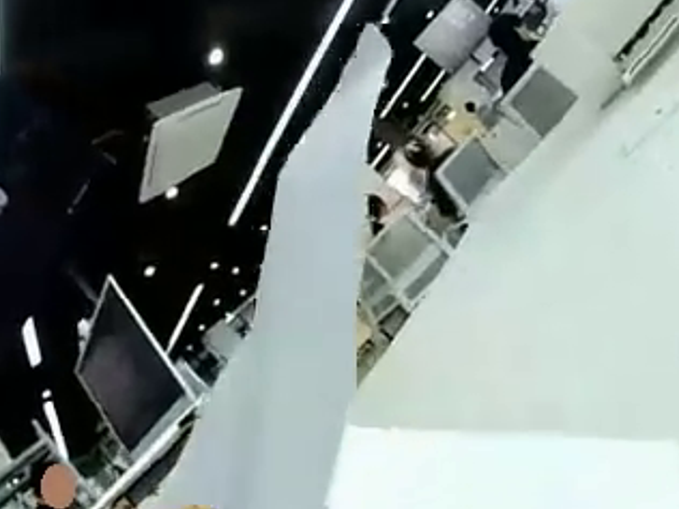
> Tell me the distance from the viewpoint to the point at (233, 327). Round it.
~18 feet
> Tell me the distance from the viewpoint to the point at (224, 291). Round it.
~18 feet
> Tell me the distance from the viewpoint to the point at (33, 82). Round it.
~7 feet
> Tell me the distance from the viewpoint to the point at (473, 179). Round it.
~8 feet
